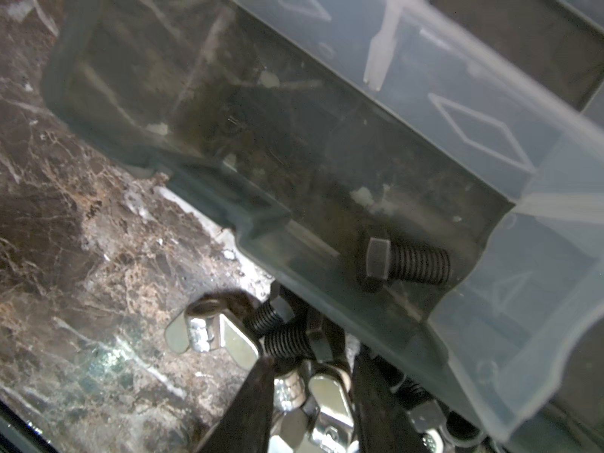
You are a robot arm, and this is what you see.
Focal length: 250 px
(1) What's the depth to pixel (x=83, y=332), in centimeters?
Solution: 14 centimeters
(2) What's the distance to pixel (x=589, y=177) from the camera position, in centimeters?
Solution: 6 centimeters
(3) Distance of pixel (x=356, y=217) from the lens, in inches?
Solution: 4 inches
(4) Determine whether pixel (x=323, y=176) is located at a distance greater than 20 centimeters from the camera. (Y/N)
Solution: N
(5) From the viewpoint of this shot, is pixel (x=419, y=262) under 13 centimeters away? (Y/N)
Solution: Y
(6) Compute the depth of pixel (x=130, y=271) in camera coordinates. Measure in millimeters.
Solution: 136 millimeters
